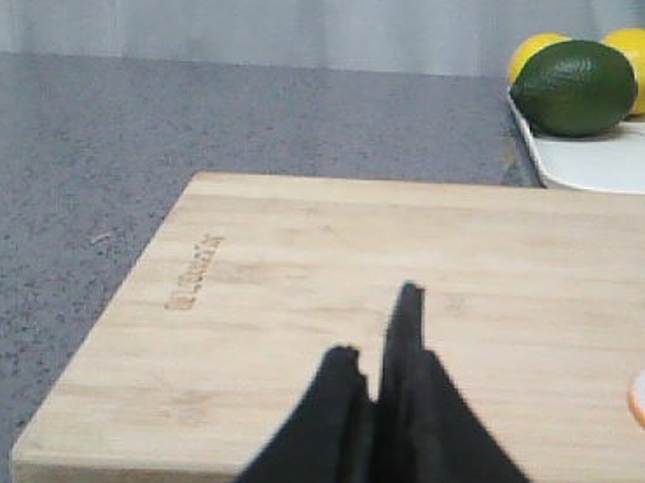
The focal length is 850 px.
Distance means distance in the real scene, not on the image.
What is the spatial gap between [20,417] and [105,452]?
54 millimetres

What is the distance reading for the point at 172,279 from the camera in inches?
13.44

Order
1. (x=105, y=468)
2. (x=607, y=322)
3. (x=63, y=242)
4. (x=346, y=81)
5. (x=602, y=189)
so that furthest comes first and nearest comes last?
(x=346, y=81)
(x=602, y=189)
(x=63, y=242)
(x=607, y=322)
(x=105, y=468)

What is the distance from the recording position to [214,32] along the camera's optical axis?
30.24 inches

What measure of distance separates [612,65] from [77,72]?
1.420ft

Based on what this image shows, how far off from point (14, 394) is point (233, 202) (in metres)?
0.152

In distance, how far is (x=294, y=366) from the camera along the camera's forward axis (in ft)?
0.932

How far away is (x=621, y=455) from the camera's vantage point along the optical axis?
0.799 ft

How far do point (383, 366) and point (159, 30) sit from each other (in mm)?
686

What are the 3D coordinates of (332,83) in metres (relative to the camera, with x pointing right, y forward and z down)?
(0.009, 0.728, -0.135)

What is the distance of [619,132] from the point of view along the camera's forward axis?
0.601 meters

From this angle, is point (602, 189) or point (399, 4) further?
point (399, 4)

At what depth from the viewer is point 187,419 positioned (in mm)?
258

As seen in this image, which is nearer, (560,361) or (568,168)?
(560,361)

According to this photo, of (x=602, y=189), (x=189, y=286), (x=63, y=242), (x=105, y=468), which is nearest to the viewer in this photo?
(x=105, y=468)

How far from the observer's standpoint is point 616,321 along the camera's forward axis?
315mm

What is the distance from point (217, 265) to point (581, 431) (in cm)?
16.3

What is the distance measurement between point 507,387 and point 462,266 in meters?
0.089

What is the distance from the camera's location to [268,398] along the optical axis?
268 mm

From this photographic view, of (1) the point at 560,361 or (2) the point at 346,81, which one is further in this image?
(2) the point at 346,81

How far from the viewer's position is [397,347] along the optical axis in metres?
0.124

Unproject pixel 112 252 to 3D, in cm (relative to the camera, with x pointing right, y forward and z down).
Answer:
(-9.5, 40.2, 0.5)

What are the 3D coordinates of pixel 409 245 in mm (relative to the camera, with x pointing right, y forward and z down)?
(38, 376, 2)
